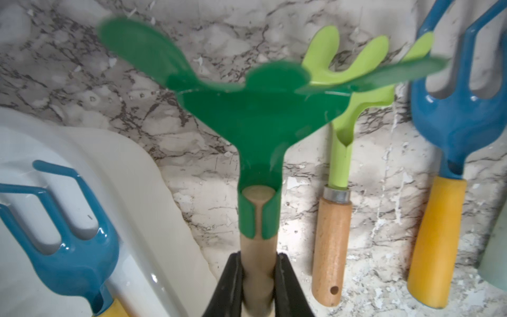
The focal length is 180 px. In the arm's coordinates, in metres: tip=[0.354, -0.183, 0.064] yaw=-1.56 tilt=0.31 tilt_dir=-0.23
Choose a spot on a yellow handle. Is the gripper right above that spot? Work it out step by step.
Yellow handle: at (435, 250)
Going straight down, the gripper lands at: (255, 261)
Gap right in the picture ≈ 0.146 m
Gap up in the picture ≈ -0.023 m (measured parallel to the ground, though from here the point appears above the landing spot)
Picture right, in the arm's axes = (cos(yaw), sin(yaw)) = (cos(-1.56), sin(-1.56)) = (0.011, -1.000)
Picture up, in the arm's axes = (-sin(yaw), cos(yaw)) = (1.000, 0.011)
Move = gap right · picture right + gap up · picture up = 0.146 · (0.011, -1.000) + (-0.023) · (1.000, 0.011) = (-0.021, -0.146) m
Target = tip + move = (0.354, -0.183) + (-0.021, -0.146) = (0.333, -0.329) m
Length of the move = √((-0.021)² + (-0.146)²) = 0.148 m
Lined up (within 0.02 m)? 0.148 ≥ 0.02, so no
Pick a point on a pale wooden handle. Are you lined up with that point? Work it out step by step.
Pale wooden handle: at (335, 214)
Going straight down, the gripper lands at: (255, 261)
Gap right in the picture ≈ 0.060 m
Gap up in the picture ≈ 0.009 m
Picture right, in the arm's axes = (cos(yaw), sin(yaw)) = (cos(-1.56), sin(-1.56)) = (0.011, -1.000)
Picture up, in the arm's axes = (-sin(yaw), cos(yaw)) = (1.000, 0.011)
Move = gap right · picture right + gap up · picture up = 0.060 · (0.011, -1.000) + 0.009 · (1.000, 0.011) = (0.010, -0.060) m
Target = tip + move = (0.354, -0.183) + (0.010, -0.060) = (0.364, -0.243) m
Length of the move = √(0.010² + (-0.060)²) = 0.061 m
Lined up (within 0.02 m)? 0.061 ≥ 0.02, so no
